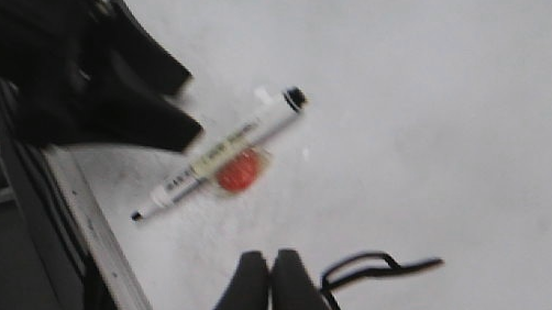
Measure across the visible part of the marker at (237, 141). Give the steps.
Actual size ≈ 14.4 cm
Edges: (131, 217), (303, 94)
Size in pixels = √((303 - 131)² + (217 - 94)²) = 211 px
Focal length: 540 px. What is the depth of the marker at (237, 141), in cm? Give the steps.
Depth = focal length · actual size / size in pixels = 540 · 14.4 / 211 = 36.9 cm
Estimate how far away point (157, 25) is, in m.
0.412
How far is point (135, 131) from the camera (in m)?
0.272
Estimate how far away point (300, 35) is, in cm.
35.1
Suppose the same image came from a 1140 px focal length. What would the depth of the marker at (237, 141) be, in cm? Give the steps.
Depth = focal length · actual size / size in pixels = 1140 · 14.4 / 211 = 77.8 cm
